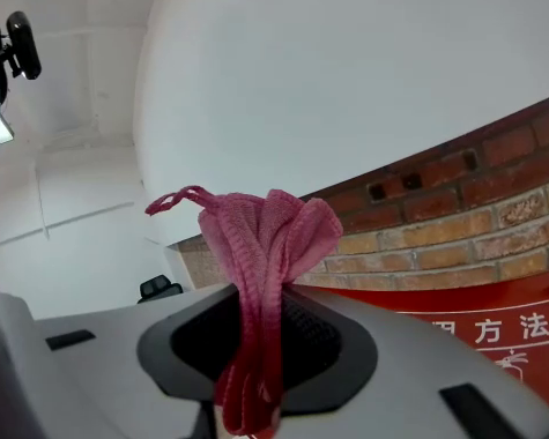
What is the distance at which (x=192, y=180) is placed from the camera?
2.237ft

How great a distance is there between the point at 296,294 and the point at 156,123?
1263 mm

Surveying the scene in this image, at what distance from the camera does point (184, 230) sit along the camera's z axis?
102.4 centimetres

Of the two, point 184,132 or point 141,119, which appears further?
point 141,119

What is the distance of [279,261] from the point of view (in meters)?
0.098

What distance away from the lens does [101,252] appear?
1.615 metres

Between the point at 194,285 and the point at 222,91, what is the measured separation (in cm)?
239.8

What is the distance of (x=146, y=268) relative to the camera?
192.0 centimetres

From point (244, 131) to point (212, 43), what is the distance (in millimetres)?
311

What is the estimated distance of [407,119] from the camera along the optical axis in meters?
0.170

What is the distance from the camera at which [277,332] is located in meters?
0.094

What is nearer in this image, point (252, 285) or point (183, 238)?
point (252, 285)

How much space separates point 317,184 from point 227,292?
251 millimetres

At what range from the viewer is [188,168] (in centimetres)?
66.7

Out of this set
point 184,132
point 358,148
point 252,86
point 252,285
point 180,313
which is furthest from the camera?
point 184,132

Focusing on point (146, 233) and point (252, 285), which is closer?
point (252, 285)

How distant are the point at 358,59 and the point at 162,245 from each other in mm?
2561

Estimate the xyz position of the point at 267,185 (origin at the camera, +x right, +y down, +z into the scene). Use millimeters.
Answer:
(-15, -75, 380)

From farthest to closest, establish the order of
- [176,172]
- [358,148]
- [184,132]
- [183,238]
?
[183,238] > [176,172] > [184,132] > [358,148]

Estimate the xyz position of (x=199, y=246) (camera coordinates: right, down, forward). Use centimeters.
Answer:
(-62.5, 23.8, 139.0)

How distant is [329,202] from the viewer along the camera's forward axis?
1.473 ft

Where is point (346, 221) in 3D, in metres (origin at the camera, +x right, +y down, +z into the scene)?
(0.183, 0.007, 0.434)

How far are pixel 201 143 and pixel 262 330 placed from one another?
0.593 m
